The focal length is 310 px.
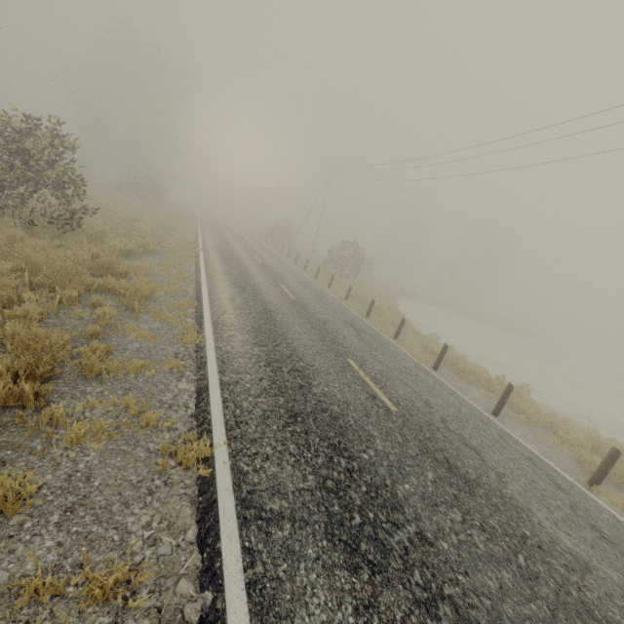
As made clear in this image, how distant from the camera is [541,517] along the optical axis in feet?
15.6

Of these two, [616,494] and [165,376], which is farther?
[616,494]

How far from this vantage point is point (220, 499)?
3334 mm

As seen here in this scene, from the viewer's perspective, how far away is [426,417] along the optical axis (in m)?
6.65

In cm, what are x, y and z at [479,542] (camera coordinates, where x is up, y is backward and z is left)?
(-284, -384, -206)

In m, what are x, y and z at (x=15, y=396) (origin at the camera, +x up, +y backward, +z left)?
(-1.00, -3.72, 3.54)

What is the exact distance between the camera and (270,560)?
9.50 feet

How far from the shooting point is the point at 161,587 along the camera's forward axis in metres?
2.57

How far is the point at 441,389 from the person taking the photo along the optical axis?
349 inches

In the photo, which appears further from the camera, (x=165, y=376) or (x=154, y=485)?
(x=165, y=376)

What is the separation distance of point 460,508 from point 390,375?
4.13 meters

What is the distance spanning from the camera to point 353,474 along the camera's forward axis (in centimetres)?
426

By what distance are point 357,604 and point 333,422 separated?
2.63 metres

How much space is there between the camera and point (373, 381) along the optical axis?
7.50 metres

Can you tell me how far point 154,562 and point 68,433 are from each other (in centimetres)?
189

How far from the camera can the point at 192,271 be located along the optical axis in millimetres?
12555

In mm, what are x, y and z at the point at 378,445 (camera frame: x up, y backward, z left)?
(-2169, -5086, -1089)

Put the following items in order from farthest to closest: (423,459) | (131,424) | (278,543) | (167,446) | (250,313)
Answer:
(250,313) → (423,459) → (131,424) → (167,446) → (278,543)

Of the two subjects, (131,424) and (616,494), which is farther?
(616,494)

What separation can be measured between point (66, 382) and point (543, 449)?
10266 mm

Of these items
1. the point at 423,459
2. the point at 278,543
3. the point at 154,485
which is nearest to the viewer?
the point at 278,543
